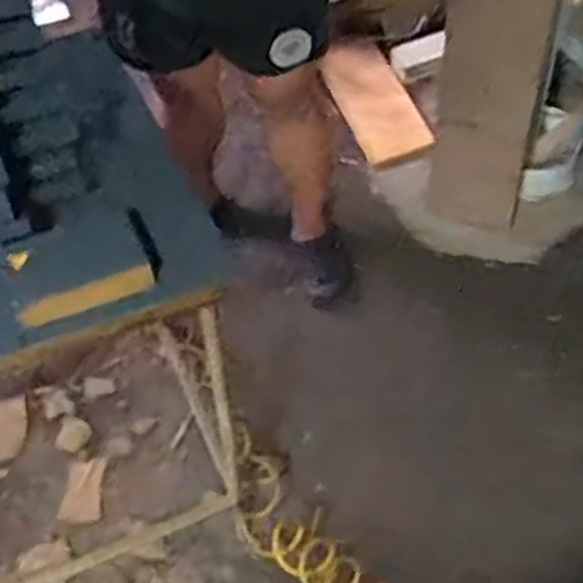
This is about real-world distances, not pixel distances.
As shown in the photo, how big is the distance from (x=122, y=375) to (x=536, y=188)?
46.98 inches

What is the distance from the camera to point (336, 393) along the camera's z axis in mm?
1767

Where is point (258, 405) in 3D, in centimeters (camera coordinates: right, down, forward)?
(-6.7, 23.7, 175.9)

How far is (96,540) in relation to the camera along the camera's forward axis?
68.26 inches

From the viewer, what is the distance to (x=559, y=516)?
5.815ft

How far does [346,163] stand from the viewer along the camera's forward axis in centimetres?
236.8

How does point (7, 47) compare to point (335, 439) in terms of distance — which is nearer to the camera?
point (7, 47)

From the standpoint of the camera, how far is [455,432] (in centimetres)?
179.9

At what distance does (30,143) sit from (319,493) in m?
1.042

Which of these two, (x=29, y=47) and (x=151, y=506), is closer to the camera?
(x=29, y=47)

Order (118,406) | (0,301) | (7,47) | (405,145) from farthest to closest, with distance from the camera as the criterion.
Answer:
(405,145) > (118,406) > (0,301) > (7,47)

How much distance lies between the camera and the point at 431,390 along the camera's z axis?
70.65 inches

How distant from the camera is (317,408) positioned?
1776 millimetres

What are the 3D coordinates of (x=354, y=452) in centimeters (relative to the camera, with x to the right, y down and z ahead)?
(13.6, 34.7, 180.5)

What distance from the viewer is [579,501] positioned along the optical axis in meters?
1.771

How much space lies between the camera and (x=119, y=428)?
188.8 centimetres

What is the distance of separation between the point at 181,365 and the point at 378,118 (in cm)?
97.4

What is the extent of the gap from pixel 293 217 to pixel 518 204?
0.623 m

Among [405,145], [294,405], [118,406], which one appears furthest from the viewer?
[405,145]

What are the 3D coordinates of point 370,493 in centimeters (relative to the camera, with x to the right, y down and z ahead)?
(17.2, 43.8, 181.5)

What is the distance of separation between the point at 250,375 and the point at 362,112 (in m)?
1.010

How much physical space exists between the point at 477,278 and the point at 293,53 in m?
0.716

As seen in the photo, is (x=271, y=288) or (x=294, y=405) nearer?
(x=294, y=405)
